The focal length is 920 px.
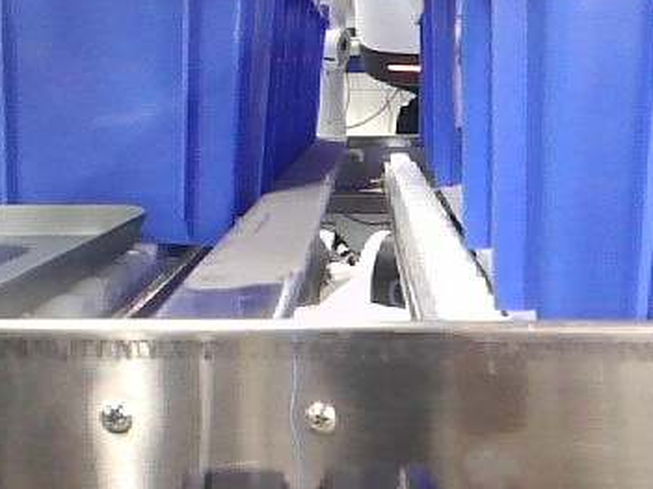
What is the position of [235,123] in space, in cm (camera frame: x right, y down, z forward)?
(-5.1, -6.7, 50.9)

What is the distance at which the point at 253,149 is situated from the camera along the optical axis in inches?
20.90

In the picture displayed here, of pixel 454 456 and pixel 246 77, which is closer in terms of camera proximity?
pixel 454 456

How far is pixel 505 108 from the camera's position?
30.6cm

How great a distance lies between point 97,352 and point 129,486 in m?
0.041

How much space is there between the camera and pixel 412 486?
4.01 inches

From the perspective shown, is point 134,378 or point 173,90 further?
point 173,90

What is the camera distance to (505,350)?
0.779 feet

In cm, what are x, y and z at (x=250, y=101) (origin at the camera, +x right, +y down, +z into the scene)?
(-4.3, -8.1, 52.1)

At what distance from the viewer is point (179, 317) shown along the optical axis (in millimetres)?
302

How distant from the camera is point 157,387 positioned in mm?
240

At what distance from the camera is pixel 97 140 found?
0.509 meters

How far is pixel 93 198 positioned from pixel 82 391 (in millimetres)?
290

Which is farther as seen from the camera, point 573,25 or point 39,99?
point 39,99

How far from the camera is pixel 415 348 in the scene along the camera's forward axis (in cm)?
23.9

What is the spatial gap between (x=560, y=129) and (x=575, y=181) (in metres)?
0.016

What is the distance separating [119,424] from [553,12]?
170 millimetres

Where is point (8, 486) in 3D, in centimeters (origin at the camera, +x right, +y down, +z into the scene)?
(-8.8, 6.7, 24.9)

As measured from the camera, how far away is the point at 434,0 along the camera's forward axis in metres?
0.672

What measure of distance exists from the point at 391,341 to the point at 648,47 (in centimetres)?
11.2

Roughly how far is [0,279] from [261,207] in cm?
18.6
